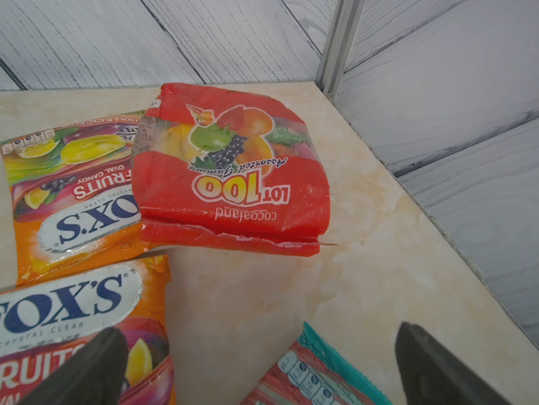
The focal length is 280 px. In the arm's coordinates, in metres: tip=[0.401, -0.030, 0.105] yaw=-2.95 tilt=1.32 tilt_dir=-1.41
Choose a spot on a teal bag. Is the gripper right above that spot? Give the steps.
Teal bag: at (315, 373)
Spot straight below the gripper: (244, 404)
Error right in the image ≈ 0.038 m
Error up in the image ≈ 0.012 m
Image right, in the arm's axes = (cos(yaw), sin(yaw)) = (cos(-2.95), sin(-2.95)) = (-0.982, -0.190)
Image up, in the arm's axes = (-sin(yaw), cos(yaw)) = (0.190, -0.982)
Move = error right × image right + error up × image up = 0.038 × (-0.982, -0.190) + 0.012 × (0.190, -0.982) = (-0.035, -0.019) m
Goal = tip + move = (0.401, -0.030) + (-0.035, -0.019) = (0.366, -0.049) m
Length of the move = √((-0.035)² + (-0.019)²) = 0.040 m
Lined up (within 0.02 m)? 0.040 ≥ 0.02, so no
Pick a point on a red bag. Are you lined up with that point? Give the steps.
Red bag: at (231, 180)
Spot straight below the gripper: (244, 404)
Error right in the image ≈ -0.019 m
Error up in the image ≈ 0.100 m
Image right, in the arm's axes = (cos(yaw), sin(yaw)) = (cos(-2.95), sin(-2.95)) = (-0.982, -0.190)
Image up, in the arm's axes = (-sin(yaw), cos(yaw)) = (0.190, -0.982)
Move = error right × image right + error up × image up = -0.019 × (-0.982, -0.190) + 0.100 × (0.190, -0.982) = (0.038, -0.095) m
Goal = tip + move = (0.401, -0.030) + (0.038, -0.095) = (0.439, -0.125) m
Length of the move = √(0.038² + (-0.095)²) = 0.102 m
Lined up (within 0.02 m)? 0.102 ≥ 0.02, so no
